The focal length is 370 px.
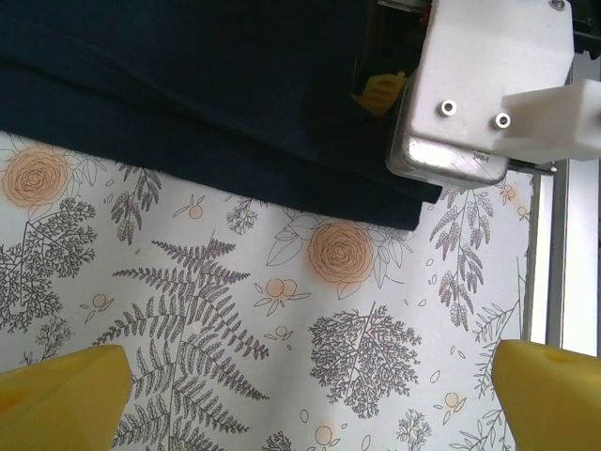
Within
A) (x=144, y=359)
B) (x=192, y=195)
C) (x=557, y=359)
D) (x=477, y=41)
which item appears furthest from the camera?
(x=192, y=195)

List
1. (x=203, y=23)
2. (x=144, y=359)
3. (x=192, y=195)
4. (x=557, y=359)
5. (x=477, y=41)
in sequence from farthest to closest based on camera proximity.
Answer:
(x=203, y=23) > (x=192, y=195) > (x=144, y=359) > (x=477, y=41) > (x=557, y=359)

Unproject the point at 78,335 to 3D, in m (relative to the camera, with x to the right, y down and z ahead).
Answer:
(-0.124, 0.060, 0.200)

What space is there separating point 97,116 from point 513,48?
0.759ft

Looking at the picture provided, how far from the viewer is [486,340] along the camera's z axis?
0.677ft

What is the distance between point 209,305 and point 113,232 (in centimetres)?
7.4

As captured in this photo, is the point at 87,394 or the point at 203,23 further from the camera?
the point at 203,23

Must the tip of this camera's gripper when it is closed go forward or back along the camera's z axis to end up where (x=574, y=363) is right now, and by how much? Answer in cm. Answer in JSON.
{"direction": "back", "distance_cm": 1.8}

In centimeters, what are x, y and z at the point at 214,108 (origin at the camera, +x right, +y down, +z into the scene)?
(-5.8, -7.6, 23.5)

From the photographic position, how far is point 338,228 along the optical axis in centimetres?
22.2

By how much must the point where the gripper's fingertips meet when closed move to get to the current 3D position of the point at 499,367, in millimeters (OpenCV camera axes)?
(47, 1, -3)

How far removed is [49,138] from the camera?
0.755 feet

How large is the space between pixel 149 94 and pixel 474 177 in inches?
8.08

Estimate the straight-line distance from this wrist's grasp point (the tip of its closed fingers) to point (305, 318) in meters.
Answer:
0.114

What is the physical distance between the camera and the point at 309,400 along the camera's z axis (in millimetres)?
195

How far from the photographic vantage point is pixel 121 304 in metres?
0.205

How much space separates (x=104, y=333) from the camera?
20.1cm

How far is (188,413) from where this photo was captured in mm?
191

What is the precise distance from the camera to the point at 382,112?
227mm

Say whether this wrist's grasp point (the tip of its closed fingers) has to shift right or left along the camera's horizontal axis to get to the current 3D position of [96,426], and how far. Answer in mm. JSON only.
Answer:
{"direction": "left", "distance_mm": 48}

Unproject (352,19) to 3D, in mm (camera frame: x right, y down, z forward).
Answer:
(35, -148, 260)

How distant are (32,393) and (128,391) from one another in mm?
30

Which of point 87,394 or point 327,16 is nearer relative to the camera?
point 87,394

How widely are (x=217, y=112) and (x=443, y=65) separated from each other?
0.152 meters

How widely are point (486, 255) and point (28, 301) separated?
268 mm

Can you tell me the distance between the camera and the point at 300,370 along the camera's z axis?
0.199m
